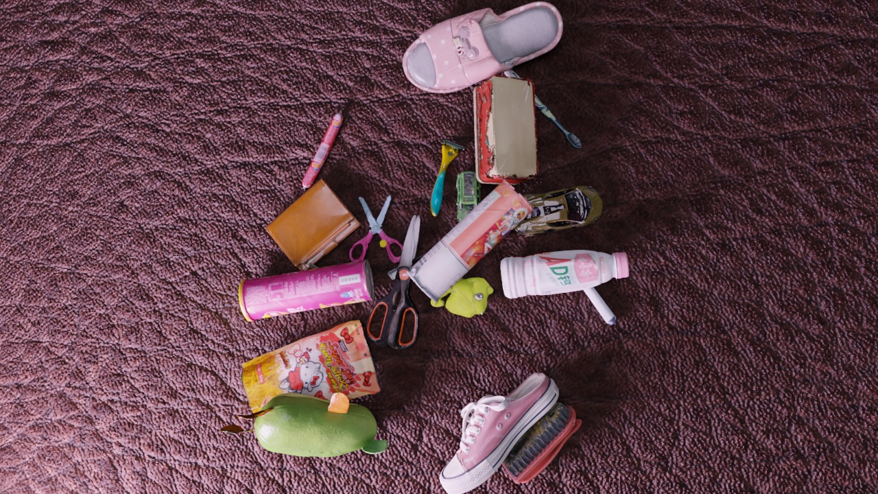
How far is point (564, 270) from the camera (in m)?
0.97
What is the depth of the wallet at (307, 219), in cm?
106.8
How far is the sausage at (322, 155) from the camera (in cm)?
108.7
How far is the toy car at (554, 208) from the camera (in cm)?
104.2
